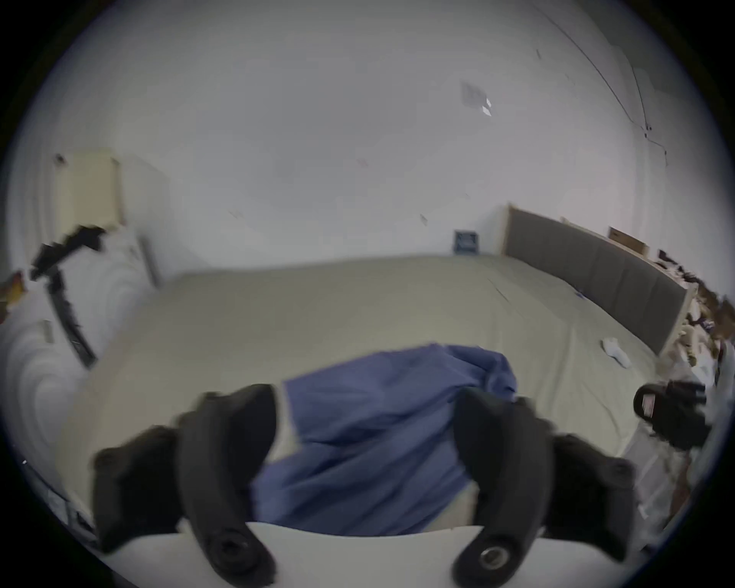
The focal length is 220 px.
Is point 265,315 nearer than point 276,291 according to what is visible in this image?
Yes

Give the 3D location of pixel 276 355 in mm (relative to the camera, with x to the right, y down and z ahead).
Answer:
(-209, 139, 456)

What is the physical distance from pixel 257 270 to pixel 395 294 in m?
0.708

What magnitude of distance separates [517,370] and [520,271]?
0.745 metres

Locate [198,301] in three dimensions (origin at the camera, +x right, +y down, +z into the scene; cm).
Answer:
(-62.6, 2.4, 64.7)

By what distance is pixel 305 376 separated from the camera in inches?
16.03

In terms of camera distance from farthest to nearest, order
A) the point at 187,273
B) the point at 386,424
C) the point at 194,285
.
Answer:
the point at 187,273
the point at 194,285
the point at 386,424

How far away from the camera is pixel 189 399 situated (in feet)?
1.027

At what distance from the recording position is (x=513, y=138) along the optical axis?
0.942m

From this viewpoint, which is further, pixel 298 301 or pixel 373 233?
pixel 373 233

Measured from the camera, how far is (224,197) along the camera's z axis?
2.755 feet

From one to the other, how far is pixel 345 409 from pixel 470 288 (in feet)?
2.125

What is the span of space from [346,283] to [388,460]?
618 mm

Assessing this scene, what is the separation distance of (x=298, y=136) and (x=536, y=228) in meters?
1.306

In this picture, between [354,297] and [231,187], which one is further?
[231,187]

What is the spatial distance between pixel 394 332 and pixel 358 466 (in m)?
0.346

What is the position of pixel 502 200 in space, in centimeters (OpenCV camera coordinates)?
(85.2, -60.1, 112.8)

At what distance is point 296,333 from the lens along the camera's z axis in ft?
1.741

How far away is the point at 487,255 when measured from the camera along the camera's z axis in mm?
1173

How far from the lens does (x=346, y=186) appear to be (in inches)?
37.53

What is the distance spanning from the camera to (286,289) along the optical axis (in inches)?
29.49

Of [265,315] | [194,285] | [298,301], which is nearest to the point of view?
[265,315]

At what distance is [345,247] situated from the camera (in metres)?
1.088
